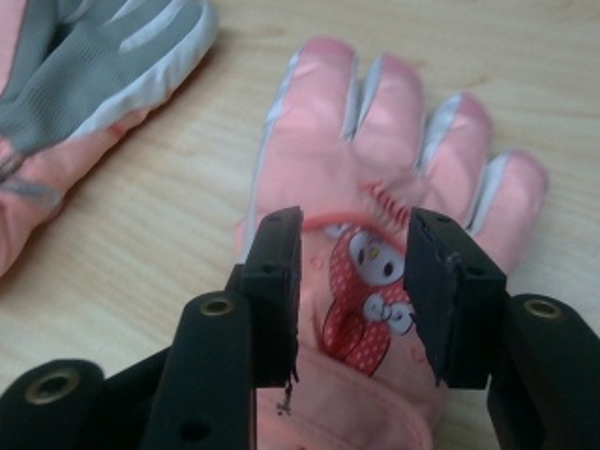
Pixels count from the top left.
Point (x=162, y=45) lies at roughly 211 millimetres from the camera.
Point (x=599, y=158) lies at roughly 171 millimetres from the camera.
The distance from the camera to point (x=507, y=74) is 199 millimetres.
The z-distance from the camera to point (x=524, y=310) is 68 millimetres.
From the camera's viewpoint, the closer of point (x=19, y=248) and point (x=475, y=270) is point (x=475, y=270).
